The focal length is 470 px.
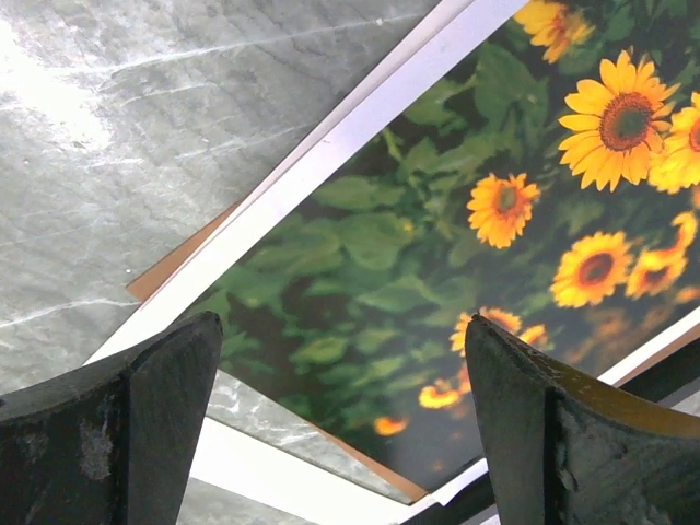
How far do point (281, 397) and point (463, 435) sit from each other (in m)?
0.150

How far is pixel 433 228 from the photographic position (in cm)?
24.3

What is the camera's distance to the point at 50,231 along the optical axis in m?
0.201

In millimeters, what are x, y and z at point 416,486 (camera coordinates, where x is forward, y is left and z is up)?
(374, -53, -179)

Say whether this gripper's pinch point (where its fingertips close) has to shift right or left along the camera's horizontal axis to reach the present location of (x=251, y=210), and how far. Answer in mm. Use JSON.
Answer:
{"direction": "left", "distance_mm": 42}

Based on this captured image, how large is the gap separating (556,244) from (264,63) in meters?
0.186

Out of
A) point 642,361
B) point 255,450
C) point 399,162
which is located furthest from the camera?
point 642,361

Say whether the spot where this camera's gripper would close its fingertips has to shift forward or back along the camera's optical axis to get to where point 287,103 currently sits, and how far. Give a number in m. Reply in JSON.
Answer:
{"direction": "forward", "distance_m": 0.046}

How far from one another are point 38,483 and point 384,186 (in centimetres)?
18.1

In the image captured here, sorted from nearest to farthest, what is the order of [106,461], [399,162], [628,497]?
[628,497] → [106,461] → [399,162]

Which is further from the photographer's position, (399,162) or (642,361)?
(642,361)

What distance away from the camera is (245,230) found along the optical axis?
8.64 inches

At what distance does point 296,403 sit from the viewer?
0.946 feet

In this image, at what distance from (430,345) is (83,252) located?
193 mm

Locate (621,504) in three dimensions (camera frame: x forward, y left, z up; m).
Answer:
(0.061, -0.036, -0.032)

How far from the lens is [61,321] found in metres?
0.224

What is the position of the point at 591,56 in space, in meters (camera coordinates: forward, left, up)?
(0.213, -0.111, 0.094)

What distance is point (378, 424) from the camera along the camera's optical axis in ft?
1.046

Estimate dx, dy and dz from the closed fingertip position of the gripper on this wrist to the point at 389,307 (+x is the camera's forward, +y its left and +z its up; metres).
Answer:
(0.116, -0.026, -0.007)

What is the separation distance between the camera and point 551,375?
9.3cm

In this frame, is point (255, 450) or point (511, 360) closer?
point (511, 360)

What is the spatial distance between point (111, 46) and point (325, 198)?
4.01 inches

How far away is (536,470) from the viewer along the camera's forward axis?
0.291 feet

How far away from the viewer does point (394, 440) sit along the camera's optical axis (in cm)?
33.2

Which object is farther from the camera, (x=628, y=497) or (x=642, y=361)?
(x=642, y=361)

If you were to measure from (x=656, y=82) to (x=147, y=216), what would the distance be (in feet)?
0.819

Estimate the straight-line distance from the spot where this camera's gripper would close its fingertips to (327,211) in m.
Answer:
0.086
